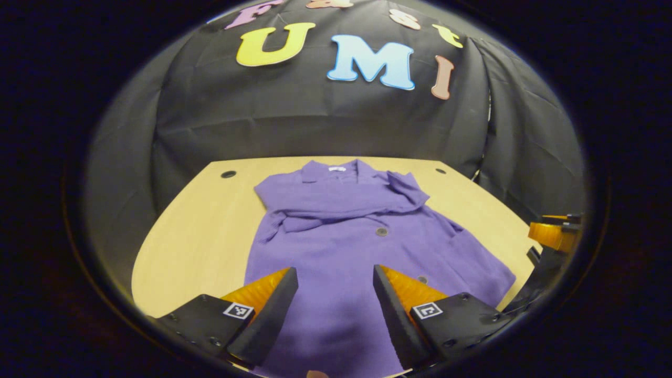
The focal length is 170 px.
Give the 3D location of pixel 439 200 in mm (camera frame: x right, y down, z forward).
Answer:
(321, 26, 453)

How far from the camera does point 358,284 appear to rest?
0.676ft

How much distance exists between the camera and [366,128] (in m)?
0.68

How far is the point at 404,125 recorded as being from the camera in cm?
68.5

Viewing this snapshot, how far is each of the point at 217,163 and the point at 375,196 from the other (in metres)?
0.67

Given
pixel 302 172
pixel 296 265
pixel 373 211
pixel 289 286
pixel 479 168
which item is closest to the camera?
pixel 289 286

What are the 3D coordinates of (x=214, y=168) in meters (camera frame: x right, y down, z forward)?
(-0.495, -0.114, 0.550)

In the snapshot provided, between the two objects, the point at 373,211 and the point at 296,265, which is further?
the point at 373,211

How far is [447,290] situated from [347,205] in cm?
27.1

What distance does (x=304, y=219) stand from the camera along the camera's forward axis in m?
0.31

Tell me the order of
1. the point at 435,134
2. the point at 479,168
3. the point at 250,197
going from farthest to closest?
the point at 479,168
the point at 435,134
the point at 250,197

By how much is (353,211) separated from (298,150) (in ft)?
1.61

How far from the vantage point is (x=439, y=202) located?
43.8 centimetres

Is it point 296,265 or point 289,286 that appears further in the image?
point 296,265

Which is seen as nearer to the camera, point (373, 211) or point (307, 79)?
point (373, 211)

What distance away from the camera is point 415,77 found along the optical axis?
20.92 inches

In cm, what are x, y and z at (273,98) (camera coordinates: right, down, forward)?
(-26.1, -44.4, 55.8)

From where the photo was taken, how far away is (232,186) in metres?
0.44

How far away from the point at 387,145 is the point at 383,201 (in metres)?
0.48

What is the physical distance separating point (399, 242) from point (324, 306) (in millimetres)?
184

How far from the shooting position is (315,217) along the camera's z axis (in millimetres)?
309

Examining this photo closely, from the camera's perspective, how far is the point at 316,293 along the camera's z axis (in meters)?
0.19

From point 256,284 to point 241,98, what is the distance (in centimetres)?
77.6
